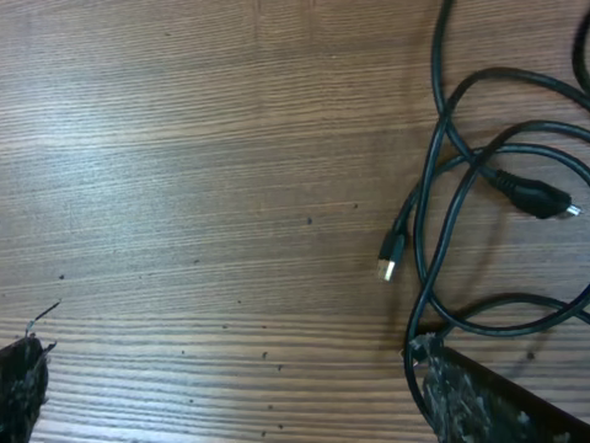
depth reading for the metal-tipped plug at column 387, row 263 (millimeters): 259
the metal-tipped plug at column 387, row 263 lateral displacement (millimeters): 95 right
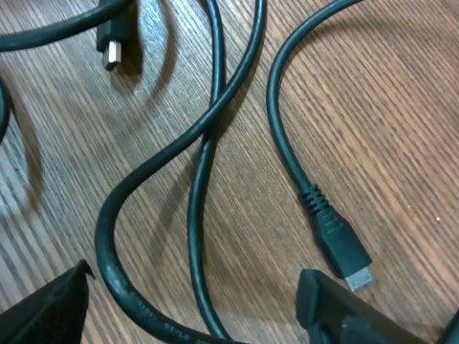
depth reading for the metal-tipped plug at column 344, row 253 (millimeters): 123
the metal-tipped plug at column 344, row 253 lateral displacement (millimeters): 59 right
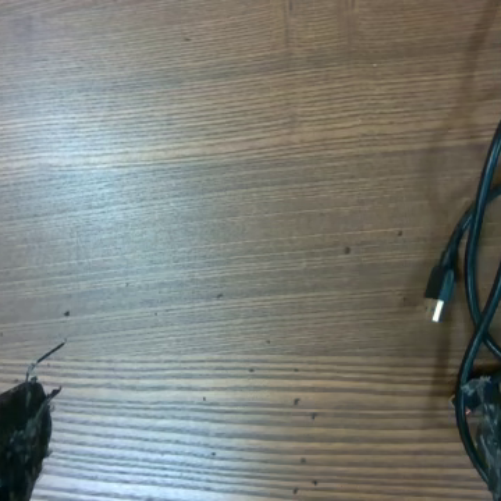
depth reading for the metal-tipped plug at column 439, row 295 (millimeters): 255
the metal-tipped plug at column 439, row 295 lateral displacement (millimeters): 96 right
